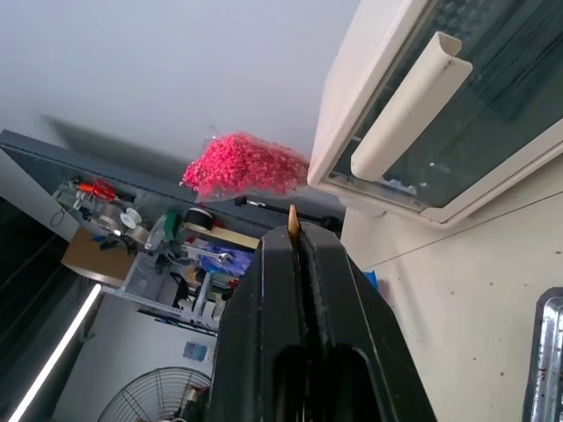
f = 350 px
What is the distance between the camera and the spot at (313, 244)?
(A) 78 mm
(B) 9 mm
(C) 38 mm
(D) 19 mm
A
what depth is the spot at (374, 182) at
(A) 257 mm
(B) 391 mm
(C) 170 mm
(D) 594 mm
B
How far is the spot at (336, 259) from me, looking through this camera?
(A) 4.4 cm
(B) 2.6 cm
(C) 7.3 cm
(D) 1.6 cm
C
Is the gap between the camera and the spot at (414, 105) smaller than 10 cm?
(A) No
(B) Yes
A
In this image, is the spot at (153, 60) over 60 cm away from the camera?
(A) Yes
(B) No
A
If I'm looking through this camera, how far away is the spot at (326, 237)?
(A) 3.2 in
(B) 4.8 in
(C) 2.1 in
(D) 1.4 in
A
